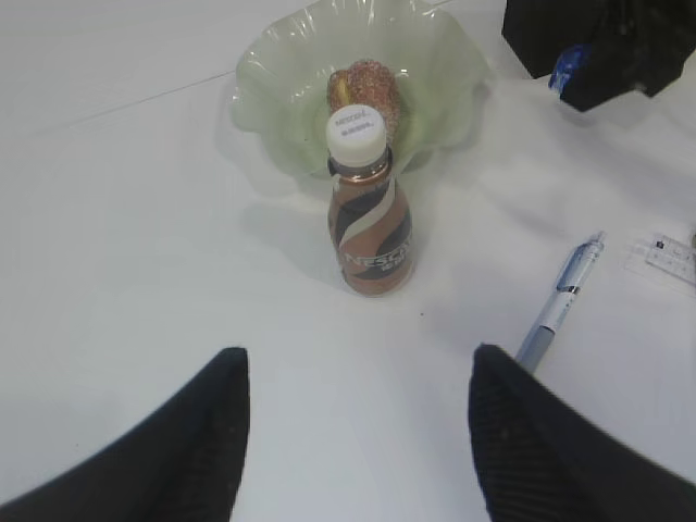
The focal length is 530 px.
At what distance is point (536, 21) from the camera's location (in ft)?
1.513

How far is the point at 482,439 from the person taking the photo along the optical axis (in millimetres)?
110

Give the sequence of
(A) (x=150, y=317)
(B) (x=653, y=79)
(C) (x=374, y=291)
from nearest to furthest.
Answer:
(B) (x=653, y=79) → (C) (x=374, y=291) → (A) (x=150, y=317)

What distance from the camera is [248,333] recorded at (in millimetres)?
405

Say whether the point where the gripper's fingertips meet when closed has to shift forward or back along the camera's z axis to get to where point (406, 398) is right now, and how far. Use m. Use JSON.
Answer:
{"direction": "forward", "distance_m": 0.246}

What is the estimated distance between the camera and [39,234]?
18.79 inches

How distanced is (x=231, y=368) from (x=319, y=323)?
0.982ft

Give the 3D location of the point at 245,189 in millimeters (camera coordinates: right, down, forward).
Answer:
(-92, -48, 474)

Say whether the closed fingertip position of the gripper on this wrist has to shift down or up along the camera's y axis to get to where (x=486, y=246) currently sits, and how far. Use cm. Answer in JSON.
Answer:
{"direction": "up", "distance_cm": 3.0}

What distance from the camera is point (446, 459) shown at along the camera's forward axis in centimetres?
34.5

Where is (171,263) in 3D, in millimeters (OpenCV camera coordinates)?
(-148, 17, 445)

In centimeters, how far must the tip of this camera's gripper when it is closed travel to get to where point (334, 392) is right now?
26.5

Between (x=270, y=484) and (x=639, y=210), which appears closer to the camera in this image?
(x=270, y=484)

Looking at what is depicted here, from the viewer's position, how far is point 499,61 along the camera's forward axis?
0.517 metres

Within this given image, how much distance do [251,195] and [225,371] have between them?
0.379 meters

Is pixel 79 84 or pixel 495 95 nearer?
pixel 495 95

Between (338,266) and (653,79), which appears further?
(338,266)

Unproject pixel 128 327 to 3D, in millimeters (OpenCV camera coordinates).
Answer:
(-172, 66, 420)

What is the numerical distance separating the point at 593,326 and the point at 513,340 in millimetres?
55

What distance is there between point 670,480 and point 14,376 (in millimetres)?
458

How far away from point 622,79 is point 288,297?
0.873 ft

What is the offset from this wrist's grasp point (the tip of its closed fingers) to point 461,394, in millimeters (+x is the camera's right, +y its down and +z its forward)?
(74, 70, 243)

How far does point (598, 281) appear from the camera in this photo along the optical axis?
1.288ft

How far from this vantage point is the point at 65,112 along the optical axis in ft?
1.812

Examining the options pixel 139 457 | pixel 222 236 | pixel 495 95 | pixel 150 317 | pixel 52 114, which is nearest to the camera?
pixel 139 457

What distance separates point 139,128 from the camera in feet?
1.732

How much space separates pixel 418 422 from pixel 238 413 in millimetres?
273
